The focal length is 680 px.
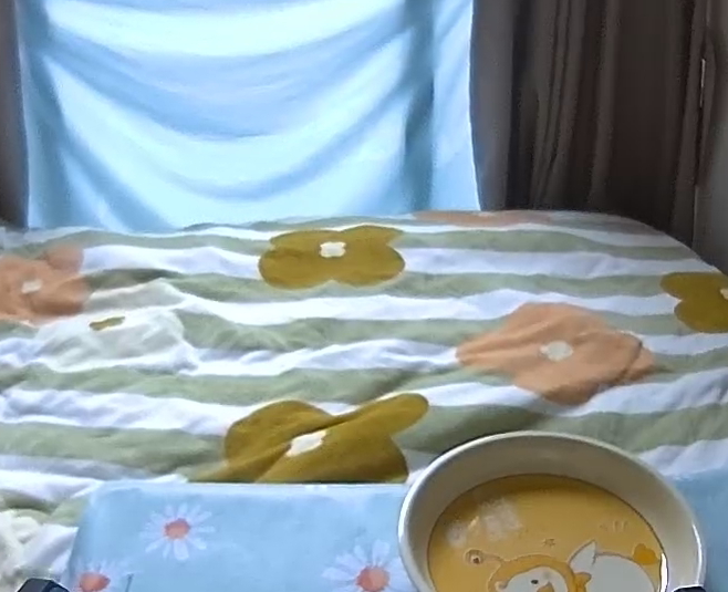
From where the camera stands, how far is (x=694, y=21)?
4.501 ft

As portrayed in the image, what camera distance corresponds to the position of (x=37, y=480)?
30.37 inches

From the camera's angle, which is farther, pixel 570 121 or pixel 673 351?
pixel 570 121

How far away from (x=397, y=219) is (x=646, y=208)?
2.213ft

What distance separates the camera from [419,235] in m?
1.321

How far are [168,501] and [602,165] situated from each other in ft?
4.598

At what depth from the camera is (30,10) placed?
4.622ft

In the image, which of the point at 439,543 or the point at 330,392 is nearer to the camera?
the point at 439,543

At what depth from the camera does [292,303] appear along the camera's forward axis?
1.121m

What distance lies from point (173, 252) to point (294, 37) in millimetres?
646

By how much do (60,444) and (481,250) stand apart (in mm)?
815

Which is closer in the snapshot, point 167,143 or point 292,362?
point 292,362

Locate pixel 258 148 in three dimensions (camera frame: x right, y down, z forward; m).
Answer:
(-0.257, -0.366, 1.642)

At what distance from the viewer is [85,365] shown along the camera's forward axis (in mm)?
984

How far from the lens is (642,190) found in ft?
5.275

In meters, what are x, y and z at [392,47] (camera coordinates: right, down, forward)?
(0.067, -0.610, 1.588)

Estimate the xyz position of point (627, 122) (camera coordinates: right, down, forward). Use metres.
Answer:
(0.634, -0.438, 1.541)

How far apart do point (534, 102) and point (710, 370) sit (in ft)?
2.795

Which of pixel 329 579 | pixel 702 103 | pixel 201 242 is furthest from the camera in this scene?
pixel 702 103

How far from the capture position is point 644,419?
0.835m

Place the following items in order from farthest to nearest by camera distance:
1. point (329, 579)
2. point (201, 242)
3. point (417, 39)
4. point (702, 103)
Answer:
point (417, 39), point (702, 103), point (201, 242), point (329, 579)

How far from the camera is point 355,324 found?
106.5 centimetres

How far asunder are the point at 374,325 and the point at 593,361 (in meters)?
0.338
